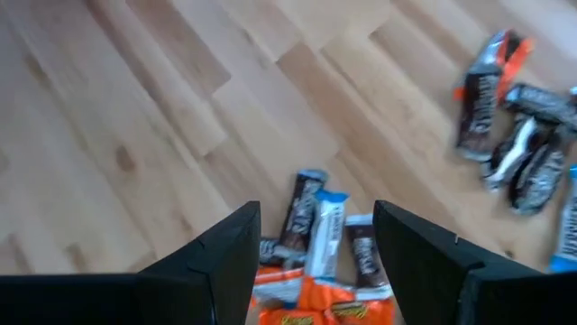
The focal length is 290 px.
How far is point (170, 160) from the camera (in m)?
0.32
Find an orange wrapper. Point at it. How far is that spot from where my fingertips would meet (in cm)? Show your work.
Where the fingertips would meet: pixel (322, 213), depth: about 10.9 cm
Orange wrapper: pixel (361, 308), depth: about 25.6 cm
Ahead = object depth - fingertip depth = 25.6 - 10.9 = 14.7 cm
Right of the fingertips: about 4.9 cm
Down from the fingertips: about 10.8 cm
Straight-line distance = sqrt(ahead^2 + right^2 + down^2) = sqrt(14.7^2 + 4.9^2 + 10.8^2) = 18.9 cm
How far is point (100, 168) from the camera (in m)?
0.33
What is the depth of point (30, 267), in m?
0.33
